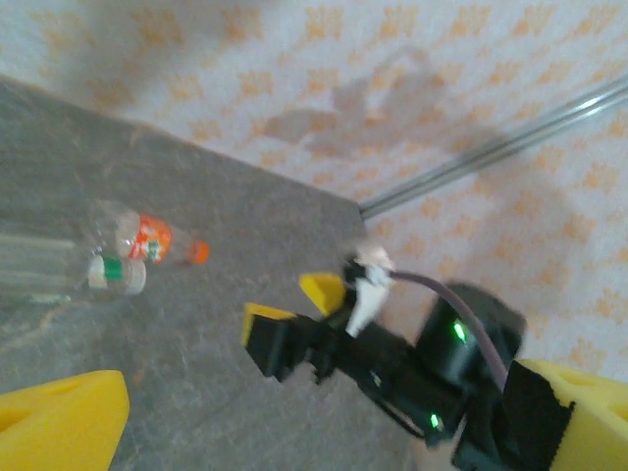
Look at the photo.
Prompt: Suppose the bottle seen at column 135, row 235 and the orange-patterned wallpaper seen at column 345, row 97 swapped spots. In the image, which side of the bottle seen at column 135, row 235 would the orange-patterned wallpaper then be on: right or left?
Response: Left

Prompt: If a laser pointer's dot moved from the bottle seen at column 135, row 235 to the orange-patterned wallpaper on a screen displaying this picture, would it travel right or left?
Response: Right

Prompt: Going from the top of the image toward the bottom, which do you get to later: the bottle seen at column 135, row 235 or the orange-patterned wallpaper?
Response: The bottle

